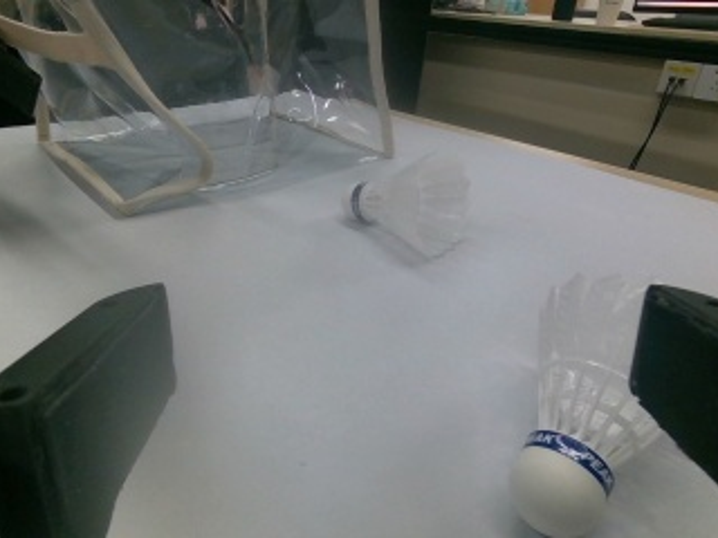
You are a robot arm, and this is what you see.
I'd like the distance from the camera to the spot at x=245, y=162. [millimeters] Format: JSON
Answer:
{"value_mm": 422}
what depth is the spot at x=615, y=375 at
[millimeters] Format: JSON
Answer:
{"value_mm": 148}
I want the one farther from the camera, the spot at x=115, y=355 or the spot at x=34, y=175. Format: JSON
Answer:
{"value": "spot at x=34, y=175"}
Quick one: depth of the spot at x=122, y=514, in millimeters? Format: JSON
Answer:
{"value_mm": 144}
the spot at x=180, y=288 or the spot at x=640, y=164 nearer to camera
Format: JSON
Answer:
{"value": "spot at x=180, y=288"}
